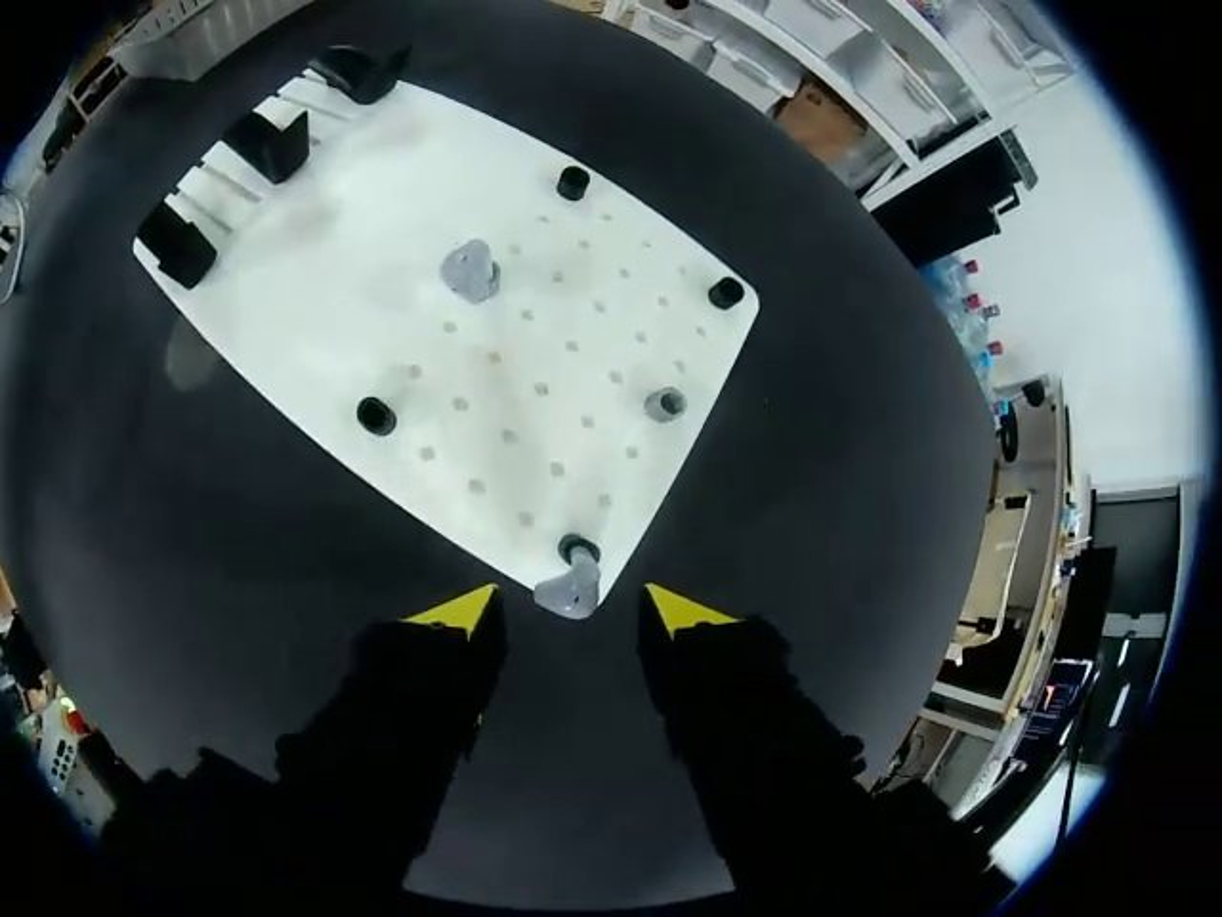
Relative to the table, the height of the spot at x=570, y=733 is 0.0cm.
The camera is 14.2cm above the table.
